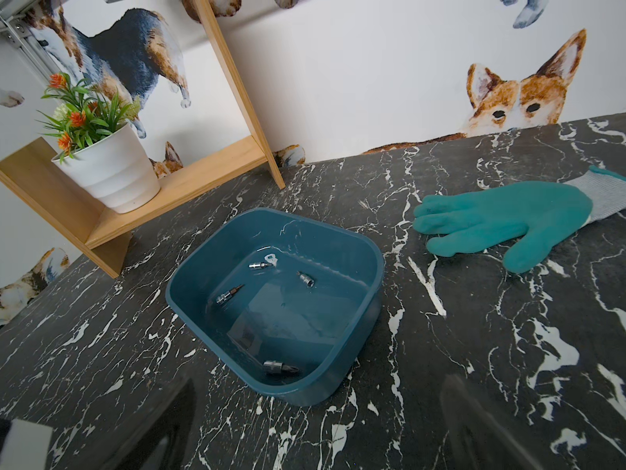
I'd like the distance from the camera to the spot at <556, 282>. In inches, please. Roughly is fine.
~10in.
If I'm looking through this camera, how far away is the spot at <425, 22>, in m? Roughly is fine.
~0.41m.
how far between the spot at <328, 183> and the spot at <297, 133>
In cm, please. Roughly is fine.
~17cm.
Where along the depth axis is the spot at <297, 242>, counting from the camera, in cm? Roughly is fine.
~36cm.
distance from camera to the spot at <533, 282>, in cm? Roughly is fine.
~25cm.
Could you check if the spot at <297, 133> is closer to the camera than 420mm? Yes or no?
No.
